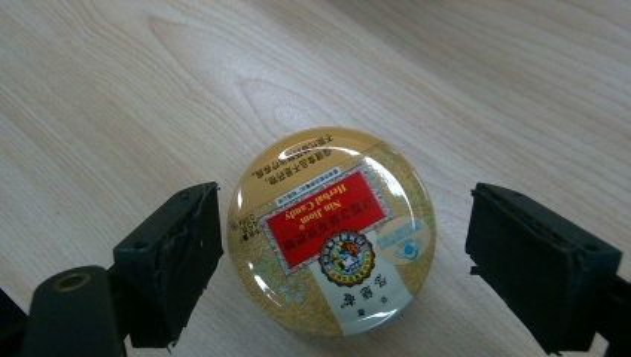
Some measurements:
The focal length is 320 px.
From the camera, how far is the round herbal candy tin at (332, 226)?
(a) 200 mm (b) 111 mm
b
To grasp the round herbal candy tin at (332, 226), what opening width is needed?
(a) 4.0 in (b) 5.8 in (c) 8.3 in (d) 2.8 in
d
